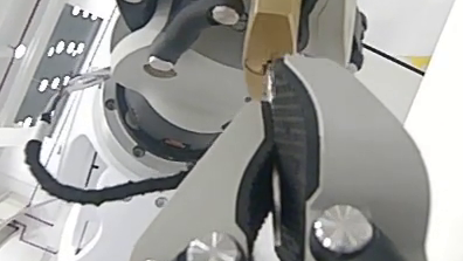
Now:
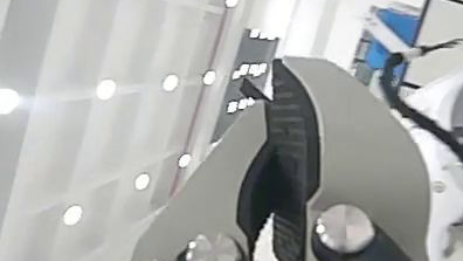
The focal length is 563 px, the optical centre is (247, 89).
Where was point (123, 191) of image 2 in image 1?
out of view
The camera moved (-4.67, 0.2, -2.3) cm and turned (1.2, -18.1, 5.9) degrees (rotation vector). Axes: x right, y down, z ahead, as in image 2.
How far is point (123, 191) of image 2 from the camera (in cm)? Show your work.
Match in image 1: out of view, so can't triangulate
Depth ≈ 753.6 cm
